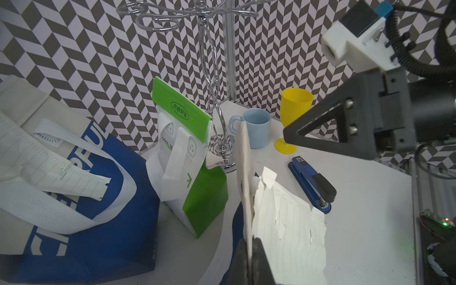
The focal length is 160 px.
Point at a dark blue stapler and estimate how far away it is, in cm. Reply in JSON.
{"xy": [320, 192], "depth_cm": 36.4}
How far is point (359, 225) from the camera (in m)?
0.363
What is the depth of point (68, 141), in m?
0.207
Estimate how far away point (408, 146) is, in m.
0.129
